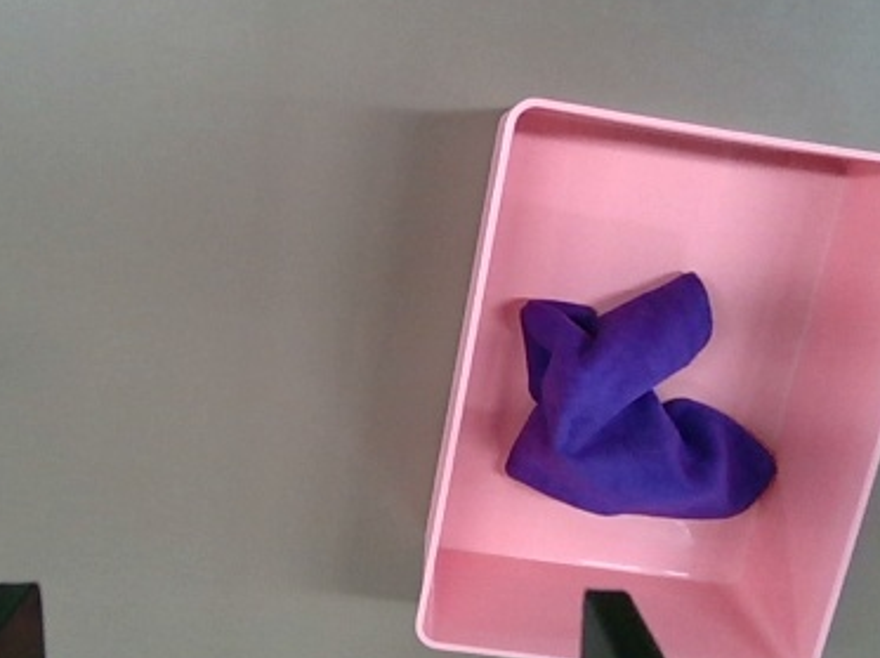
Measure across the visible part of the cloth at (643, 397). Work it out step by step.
Physical size ~ 14.1 cm
Edge pixels: (638, 514), (649, 291)
Apparent size = sqrt((649 - 638)**2 + (514 - 291)**2) = 223 px
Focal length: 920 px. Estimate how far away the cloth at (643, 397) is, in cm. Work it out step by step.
Depth = focal length * physical size / apparent size = 920 * 14.1 / 223 = 58.2 cm
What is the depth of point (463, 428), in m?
0.61
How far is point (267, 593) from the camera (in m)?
0.64
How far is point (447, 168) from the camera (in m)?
0.57
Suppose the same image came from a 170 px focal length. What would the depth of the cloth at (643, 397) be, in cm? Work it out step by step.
Depth = focal length * physical size / apparent size = 170 * 14.1 / 223 = 10.7 cm
